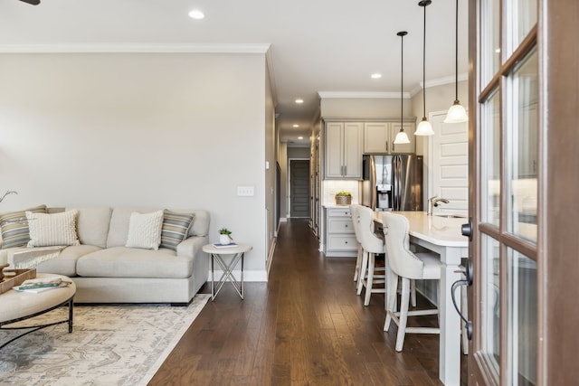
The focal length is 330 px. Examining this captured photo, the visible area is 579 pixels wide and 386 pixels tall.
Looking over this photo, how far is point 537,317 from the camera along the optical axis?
22.2 inches

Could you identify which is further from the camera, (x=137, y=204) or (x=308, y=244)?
(x=308, y=244)

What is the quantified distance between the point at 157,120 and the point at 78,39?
123 centimetres

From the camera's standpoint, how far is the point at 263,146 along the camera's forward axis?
13.4 feet

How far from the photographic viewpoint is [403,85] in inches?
221

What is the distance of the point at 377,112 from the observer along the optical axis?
606 cm

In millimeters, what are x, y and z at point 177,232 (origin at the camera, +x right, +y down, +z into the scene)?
(-1190, 424, 3566)

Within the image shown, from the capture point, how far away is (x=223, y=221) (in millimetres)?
4094

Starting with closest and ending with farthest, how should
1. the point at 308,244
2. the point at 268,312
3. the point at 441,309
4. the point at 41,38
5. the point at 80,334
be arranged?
the point at 441,309
the point at 80,334
the point at 268,312
the point at 41,38
the point at 308,244

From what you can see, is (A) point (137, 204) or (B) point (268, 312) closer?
(B) point (268, 312)

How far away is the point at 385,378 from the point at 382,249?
1.26 m

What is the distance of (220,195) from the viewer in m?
4.09

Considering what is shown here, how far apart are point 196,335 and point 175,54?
3.23 metres

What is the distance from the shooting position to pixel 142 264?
3160 mm

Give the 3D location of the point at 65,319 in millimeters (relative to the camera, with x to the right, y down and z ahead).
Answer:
(-1925, 1089, 2879)

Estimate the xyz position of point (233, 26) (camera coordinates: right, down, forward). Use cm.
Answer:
(-59, -177, 356)

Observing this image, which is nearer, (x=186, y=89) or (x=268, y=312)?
(x=268, y=312)

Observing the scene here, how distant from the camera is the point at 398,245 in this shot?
2.38m

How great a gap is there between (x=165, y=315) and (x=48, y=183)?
2.45 m

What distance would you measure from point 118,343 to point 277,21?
10.7 feet

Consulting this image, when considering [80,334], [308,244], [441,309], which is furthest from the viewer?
[308,244]

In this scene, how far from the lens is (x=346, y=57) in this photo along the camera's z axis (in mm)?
4418

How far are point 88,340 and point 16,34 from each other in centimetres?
351
